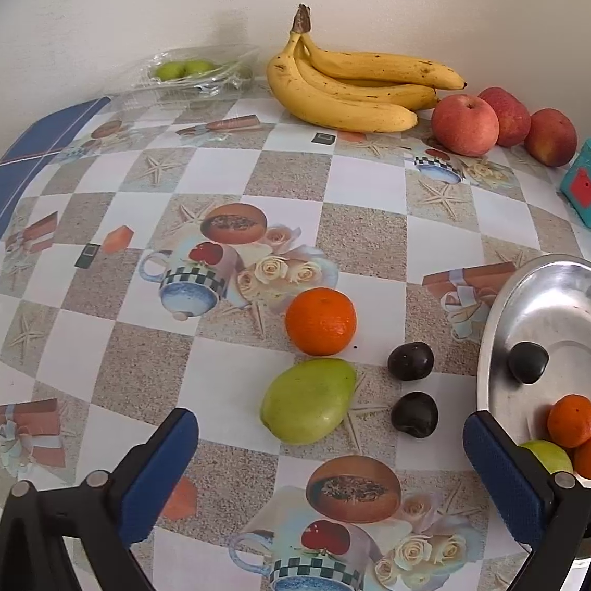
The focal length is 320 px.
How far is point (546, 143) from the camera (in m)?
0.28
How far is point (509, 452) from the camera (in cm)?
7.7
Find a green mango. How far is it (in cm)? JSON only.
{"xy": [308, 407], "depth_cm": 14.7}
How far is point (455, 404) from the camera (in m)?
0.18
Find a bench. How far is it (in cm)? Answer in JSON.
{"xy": [229, 388], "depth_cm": 18.1}
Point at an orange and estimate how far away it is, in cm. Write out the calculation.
Position in the image: (320, 321)
Endpoints: (284, 322), (356, 322)
Apparent size = 356 - 284 = 72 px
Actual size ~ 4.0 cm
Depth = focal length * actual size / apparent size = 320 * 4.0 / 72 = 17.8 cm
